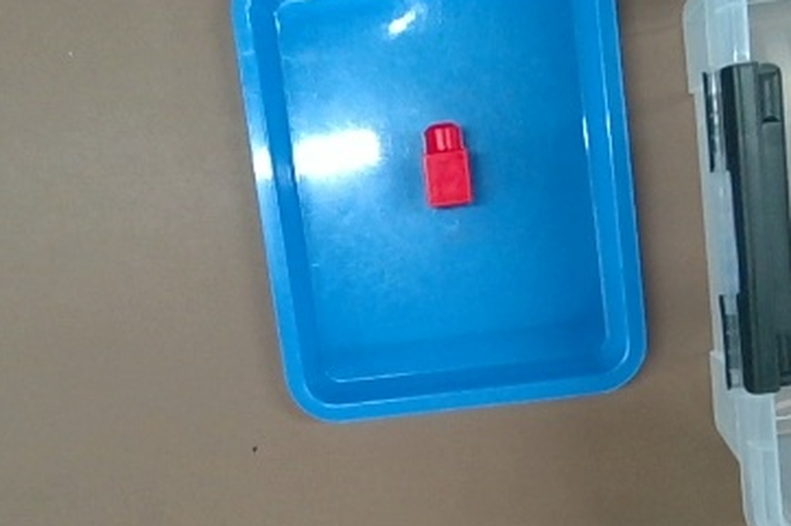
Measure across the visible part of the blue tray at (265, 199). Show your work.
Physical size: about 26.8 cm
Opposite edges: (258, 194), (631, 148)
Size in pixels = sqrt((631 - 258)^2 + (194 - 148)^2) = 376 px
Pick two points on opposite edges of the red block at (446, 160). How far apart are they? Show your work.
Physical size: about 6.0 cm
Opposite edges: (442, 122), (451, 207)
Size in pixels = sqrt((451 - 442)^2 + (207 - 122)^2) = 85 px
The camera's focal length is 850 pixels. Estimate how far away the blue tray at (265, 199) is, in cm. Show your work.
Depth = focal length * physical size / size in pixels = 850 * 26.8 / 376 = 60.6 cm
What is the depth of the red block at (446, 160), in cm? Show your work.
Depth = focal length * physical size / size in pixels = 850 * 6.0 / 85 = 60.0 cm
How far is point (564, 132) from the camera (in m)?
0.619
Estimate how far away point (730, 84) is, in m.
0.448
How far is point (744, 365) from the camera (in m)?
0.480
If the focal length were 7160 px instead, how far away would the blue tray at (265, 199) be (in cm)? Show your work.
Depth = focal length * physical size / size in pixels = 7160 * 26.8 / 376 = 510.3 cm
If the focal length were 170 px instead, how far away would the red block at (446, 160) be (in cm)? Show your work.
Depth = focal length * physical size / size in pixels = 170 * 6.0 / 85 = 12.0 cm
